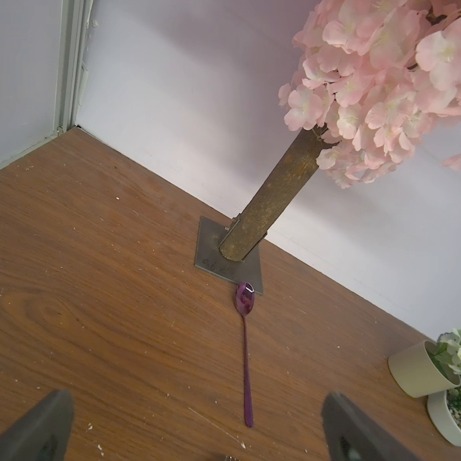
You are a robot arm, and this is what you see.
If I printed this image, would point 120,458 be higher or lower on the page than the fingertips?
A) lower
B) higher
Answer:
A
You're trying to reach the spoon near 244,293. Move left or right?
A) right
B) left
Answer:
A
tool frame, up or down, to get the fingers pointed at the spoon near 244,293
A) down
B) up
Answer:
A
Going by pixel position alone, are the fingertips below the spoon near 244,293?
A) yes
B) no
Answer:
A
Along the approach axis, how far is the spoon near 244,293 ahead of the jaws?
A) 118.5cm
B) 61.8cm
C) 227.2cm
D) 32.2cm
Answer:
D
